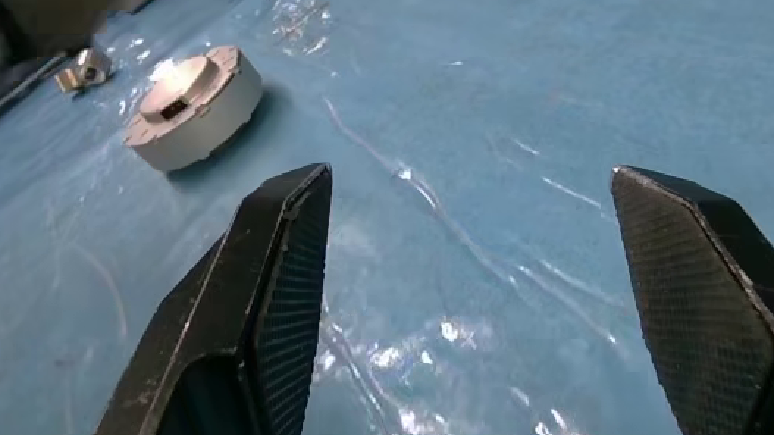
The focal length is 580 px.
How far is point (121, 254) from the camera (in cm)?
30.8
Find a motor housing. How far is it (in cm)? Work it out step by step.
Location: (191, 106)
Edges: (138, 154), (245, 58)
Size in the image = √((245 - 138)² + (154 - 58)²) = 144 px
Physical size ≈ 8.1 cm
Distance from the camera = focal length × physical size / size in the image = 580 × 8.1 / 144 = 32.6 cm
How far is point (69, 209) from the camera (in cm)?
38.9
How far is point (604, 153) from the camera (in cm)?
19.2
